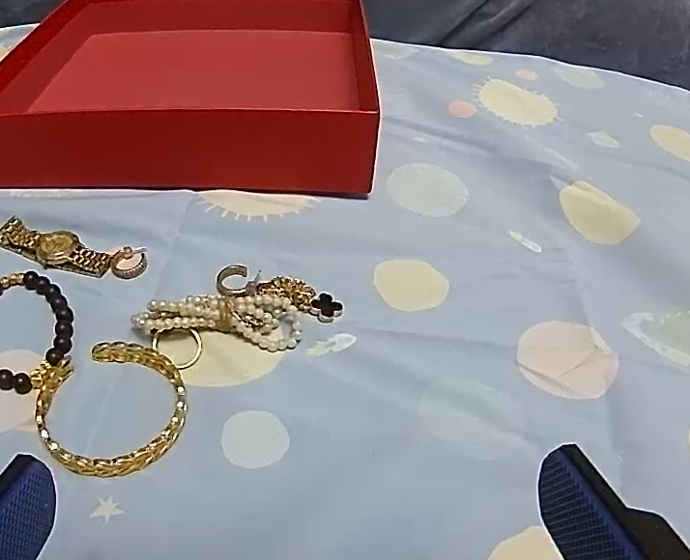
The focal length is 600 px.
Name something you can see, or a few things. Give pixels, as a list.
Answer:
- gold bangle [118, 411]

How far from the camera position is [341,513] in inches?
7.51

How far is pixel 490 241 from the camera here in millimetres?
303

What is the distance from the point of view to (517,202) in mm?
329

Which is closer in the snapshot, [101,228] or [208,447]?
[208,447]

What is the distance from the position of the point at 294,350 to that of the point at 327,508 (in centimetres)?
7.1

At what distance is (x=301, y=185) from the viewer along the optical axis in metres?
0.31

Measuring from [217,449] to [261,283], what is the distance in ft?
0.28

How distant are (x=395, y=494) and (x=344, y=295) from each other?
9.8 cm

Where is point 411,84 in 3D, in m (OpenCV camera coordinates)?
(0.050, -0.142, 0.417)

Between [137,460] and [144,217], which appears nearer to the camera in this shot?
[137,460]

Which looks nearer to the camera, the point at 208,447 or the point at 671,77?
the point at 208,447

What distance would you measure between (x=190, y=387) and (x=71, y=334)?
59mm

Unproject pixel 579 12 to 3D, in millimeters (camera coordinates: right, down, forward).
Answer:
(384, -426, 836)

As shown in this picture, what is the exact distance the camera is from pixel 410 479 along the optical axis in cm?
20.2

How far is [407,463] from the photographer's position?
0.21m

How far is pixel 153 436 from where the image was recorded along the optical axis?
8.00 inches

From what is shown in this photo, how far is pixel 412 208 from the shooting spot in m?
0.32
